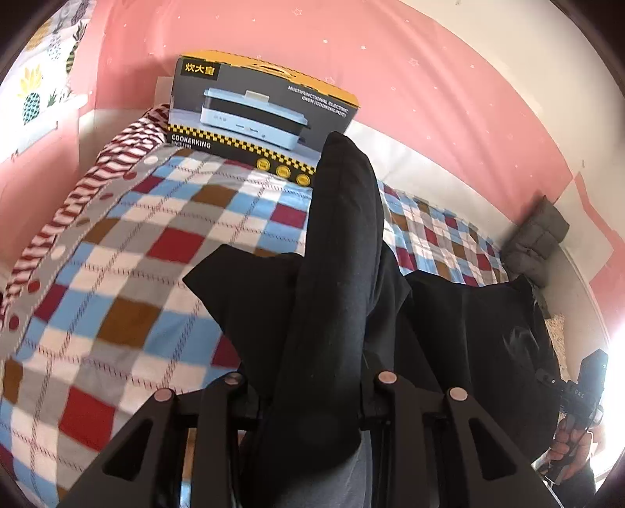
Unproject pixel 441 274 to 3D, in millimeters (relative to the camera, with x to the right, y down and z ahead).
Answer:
(381, 16, 614)

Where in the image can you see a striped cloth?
(90, 188)

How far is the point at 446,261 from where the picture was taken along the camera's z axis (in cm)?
67.5

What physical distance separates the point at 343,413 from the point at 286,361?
0.094ft

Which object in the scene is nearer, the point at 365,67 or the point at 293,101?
the point at 293,101

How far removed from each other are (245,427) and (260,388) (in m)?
0.02

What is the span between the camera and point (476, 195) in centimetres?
76.7

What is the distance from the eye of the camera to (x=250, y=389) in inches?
3.18

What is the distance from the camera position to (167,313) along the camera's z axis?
270 millimetres

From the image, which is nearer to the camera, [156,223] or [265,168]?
[156,223]

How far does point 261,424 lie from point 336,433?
2.7 cm

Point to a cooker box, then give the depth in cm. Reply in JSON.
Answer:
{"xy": [258, 113], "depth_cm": 44.3}

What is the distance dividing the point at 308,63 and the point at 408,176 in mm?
512

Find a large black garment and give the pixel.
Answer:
(336, 274)

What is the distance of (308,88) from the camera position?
0.39m

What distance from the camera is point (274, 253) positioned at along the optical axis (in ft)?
1.37

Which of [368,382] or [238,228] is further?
[238,228]

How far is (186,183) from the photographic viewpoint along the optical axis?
16.82 inches

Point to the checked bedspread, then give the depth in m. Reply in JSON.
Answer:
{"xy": [129, 281], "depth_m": 0.266}

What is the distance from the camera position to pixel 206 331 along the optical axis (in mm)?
282

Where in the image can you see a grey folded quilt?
(539, 238)

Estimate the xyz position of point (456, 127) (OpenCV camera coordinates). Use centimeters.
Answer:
(49.5, -47.0, 59.0)
